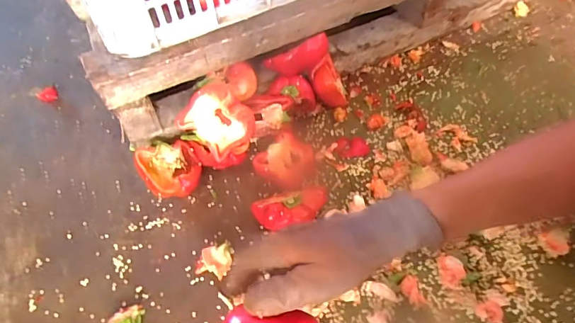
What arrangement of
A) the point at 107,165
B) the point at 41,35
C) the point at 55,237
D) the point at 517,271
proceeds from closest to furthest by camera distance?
the point at 517,271 → the point at 55,237 → the point at 107,165 → the point at 41,35

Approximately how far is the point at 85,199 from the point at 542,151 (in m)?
0.573

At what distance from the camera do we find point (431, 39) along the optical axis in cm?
77.1

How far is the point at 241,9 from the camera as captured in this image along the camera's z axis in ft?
1.830

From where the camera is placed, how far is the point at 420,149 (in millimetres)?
592

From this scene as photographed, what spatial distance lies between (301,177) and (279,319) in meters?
0.284

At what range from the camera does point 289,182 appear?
0.575 meters

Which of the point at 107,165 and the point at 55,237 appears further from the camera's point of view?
the point at 107,165

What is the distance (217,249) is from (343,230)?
0.820 feet

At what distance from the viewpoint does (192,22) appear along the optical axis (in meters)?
0.535

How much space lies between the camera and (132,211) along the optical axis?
1.892ft

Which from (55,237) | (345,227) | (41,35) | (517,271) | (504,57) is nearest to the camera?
(345,227)

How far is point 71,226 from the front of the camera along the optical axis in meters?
0.568

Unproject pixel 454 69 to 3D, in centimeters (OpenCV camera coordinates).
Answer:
(29.7, -16.3, 71.7)

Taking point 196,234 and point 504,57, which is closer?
point 196,234

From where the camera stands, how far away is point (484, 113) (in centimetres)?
65.9

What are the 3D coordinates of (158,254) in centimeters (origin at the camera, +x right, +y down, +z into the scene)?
(-17.2, 12.4, 53.7)

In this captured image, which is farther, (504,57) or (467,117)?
(504,57)

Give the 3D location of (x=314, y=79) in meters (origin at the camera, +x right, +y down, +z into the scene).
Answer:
(0.042, -0.131, 0.643)

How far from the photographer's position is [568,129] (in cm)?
30.0

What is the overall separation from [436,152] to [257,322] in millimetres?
410

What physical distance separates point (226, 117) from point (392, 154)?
25.4cm

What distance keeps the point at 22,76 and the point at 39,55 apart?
69 millimetres
